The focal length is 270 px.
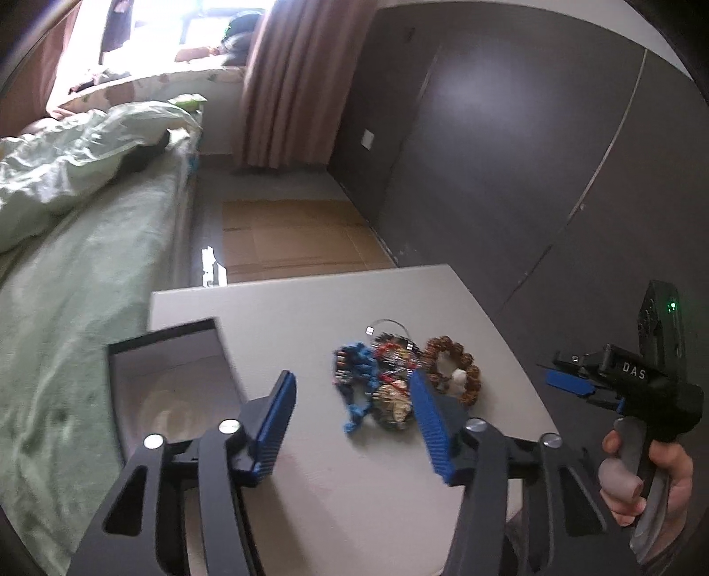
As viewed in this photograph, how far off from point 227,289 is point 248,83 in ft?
4.388

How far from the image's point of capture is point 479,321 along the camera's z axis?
372mm

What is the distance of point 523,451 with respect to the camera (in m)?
0.063

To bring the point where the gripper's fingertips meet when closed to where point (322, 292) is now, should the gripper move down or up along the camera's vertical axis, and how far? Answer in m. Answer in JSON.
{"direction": "up", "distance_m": 0.048}

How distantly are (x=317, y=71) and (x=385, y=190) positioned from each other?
0.811m

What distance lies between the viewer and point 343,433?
8.89 inches

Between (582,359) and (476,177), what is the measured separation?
74.6cm

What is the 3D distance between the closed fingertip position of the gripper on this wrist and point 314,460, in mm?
127

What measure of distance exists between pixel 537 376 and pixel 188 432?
791mm

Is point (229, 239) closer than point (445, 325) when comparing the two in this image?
No

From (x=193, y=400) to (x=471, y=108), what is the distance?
99.1cm

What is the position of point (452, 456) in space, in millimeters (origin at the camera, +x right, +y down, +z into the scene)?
(28, 44, 66)

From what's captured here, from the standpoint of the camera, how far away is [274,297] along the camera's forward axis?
0.305 metres

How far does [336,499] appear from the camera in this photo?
18.3 cm

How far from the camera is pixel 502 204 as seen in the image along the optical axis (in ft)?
2.156

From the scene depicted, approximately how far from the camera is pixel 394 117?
98.9cm

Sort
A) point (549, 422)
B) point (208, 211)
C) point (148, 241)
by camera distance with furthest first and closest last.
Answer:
point (208, 211)
point (148, 241)
point (549, 422)

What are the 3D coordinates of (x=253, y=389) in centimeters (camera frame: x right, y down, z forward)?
(-9.3, 7.9, 22.9)

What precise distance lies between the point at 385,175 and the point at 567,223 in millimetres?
837

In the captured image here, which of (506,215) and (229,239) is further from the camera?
(229,239)

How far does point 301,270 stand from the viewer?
3.259ft

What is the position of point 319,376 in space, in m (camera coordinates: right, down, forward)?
(-0.034, 0.072, 0.258)

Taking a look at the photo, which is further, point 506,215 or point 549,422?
point 506,215

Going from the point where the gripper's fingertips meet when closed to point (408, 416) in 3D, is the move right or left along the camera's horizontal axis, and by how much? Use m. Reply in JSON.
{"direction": "right", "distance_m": 0.053}

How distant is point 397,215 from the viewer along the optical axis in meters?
1.103

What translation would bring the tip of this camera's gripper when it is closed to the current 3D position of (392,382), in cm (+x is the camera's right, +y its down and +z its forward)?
(3.8, 4.4, 13.2)

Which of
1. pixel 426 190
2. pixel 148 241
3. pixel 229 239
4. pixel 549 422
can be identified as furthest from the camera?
pixel 229 239
